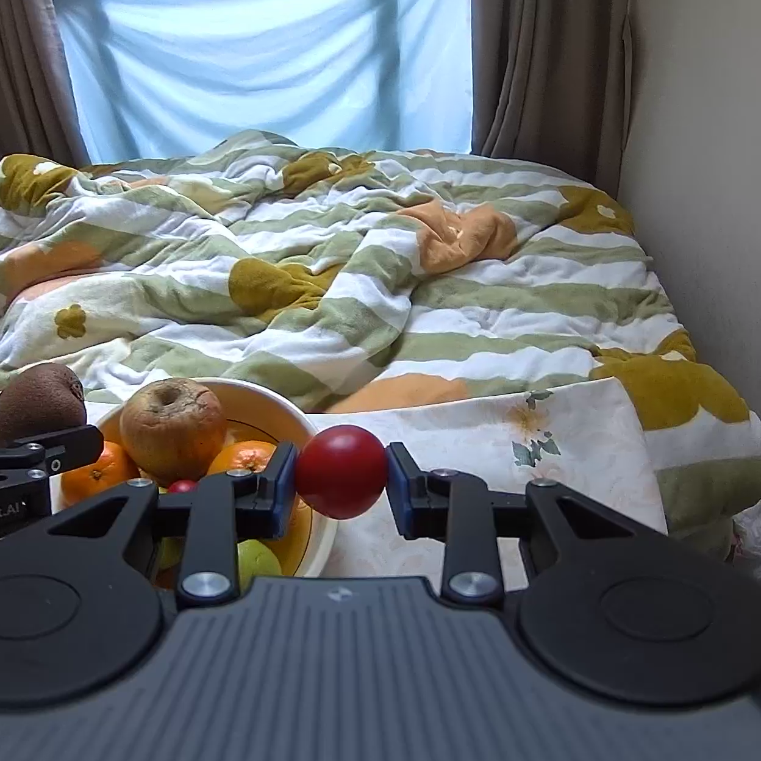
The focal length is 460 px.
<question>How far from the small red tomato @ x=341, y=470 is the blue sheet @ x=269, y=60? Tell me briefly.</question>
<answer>Somewhere around 138.0 cm.</answer>
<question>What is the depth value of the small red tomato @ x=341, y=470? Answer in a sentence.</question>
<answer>The small red tomato @ x=341, y=470 sits about 12.6 cm away.</answer>
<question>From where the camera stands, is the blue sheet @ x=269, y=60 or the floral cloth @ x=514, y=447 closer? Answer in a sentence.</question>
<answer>The floral cloth is in front.</answer>
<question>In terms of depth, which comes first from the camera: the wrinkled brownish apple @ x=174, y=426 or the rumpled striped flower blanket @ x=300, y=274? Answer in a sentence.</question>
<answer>The wrinkled brownish apple is closest.</answer>
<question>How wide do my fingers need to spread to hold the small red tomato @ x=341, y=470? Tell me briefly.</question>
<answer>Close to 2.7 cm.</answer>
